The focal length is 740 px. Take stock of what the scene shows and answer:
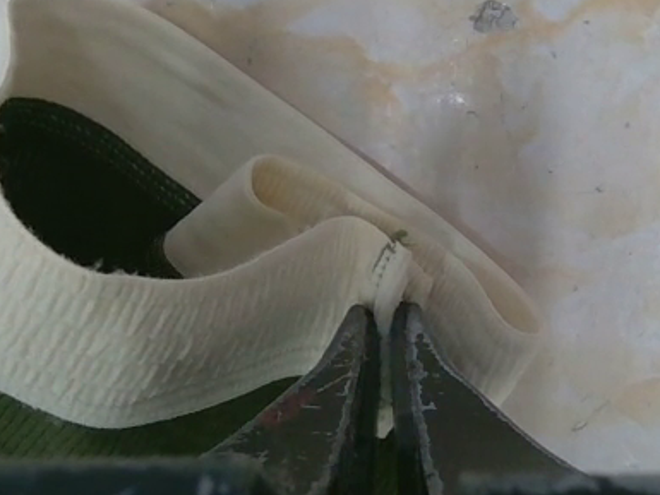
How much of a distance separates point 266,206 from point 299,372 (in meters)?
0.033

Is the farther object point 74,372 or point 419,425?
point 74,372

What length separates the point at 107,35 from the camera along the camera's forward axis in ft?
0.474

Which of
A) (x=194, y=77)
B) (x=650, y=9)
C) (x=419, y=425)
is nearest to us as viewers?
(x=419, y=425)

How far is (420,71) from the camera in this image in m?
0.139

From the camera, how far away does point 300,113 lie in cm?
14.9

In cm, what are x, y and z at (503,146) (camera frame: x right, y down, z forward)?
(3.3, -1.9, 13.9)

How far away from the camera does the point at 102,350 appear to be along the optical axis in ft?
0.430

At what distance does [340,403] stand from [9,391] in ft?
0.234

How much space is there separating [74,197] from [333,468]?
9.9cm

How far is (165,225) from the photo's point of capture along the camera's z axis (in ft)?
0.518

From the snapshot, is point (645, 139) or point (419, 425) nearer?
point (419, 425)

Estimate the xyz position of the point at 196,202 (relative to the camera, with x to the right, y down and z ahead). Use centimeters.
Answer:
(-2.7, -0.9, 15.7)

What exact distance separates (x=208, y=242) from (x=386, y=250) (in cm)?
3.5

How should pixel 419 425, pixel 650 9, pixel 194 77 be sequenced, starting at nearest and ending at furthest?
pixel 419 425, pixel 650 9, pixel 194 77

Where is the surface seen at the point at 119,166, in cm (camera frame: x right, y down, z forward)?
(-4.2, -1.7, 15.6)

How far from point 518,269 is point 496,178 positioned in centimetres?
1.9

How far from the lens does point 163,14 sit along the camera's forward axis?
0.152m

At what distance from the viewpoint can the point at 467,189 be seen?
5.63 inches

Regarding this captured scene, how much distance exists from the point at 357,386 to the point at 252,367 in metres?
0.044

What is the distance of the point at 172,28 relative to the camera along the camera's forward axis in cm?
14.6

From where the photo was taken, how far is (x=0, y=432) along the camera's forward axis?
0.147m
